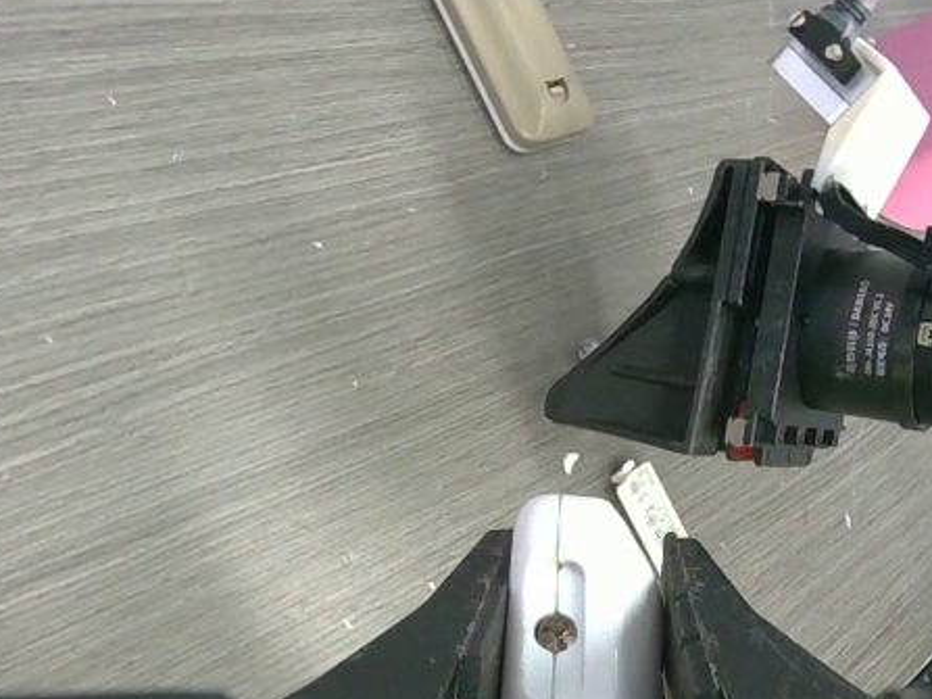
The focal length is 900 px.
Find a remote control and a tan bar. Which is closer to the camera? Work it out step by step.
Remote control: at (574, 670), depth ≈ 10.4 cm
Tan bar: at (501, 34), depth ≈ 37.7 cm
Depths: 10.4 < 37.7
Closer to the camera: remote control
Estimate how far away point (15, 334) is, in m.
0.264
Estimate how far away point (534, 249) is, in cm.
39.2
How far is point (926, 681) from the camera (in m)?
0.504
